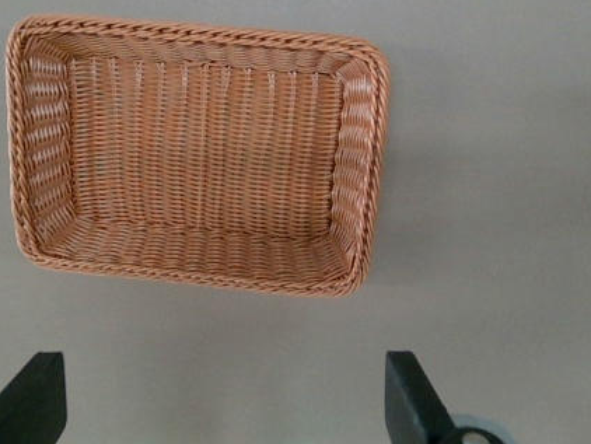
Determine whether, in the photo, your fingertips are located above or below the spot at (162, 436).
Above
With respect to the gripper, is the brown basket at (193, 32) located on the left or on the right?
Left
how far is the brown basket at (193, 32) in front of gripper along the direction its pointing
294 mm
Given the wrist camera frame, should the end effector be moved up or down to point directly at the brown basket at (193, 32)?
Up
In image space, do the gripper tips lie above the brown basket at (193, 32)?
No
